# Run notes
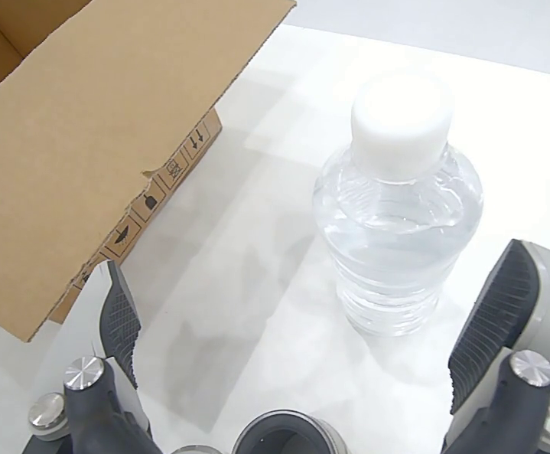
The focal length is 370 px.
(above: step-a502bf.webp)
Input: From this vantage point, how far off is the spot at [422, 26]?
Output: 1371 mm
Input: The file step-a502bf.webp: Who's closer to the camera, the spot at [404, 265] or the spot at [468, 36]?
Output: The spot at [404, 265]
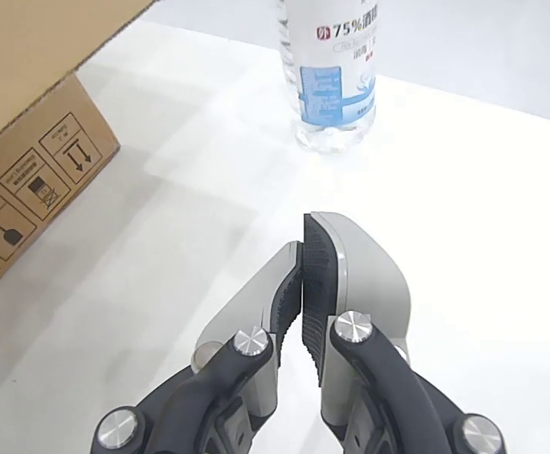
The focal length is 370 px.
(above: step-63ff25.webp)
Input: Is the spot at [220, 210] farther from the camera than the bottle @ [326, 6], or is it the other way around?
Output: The spot at [220, 210]
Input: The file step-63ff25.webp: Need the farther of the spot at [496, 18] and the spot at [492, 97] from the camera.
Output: The spot at [496, 18]
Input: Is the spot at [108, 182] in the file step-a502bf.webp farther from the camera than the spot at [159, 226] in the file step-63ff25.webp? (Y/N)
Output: N
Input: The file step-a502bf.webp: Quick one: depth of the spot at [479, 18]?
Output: 1323 mm
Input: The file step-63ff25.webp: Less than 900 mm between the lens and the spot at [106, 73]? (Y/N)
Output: Y
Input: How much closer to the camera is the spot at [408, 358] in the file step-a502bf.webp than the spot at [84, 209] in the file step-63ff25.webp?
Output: 60 mm
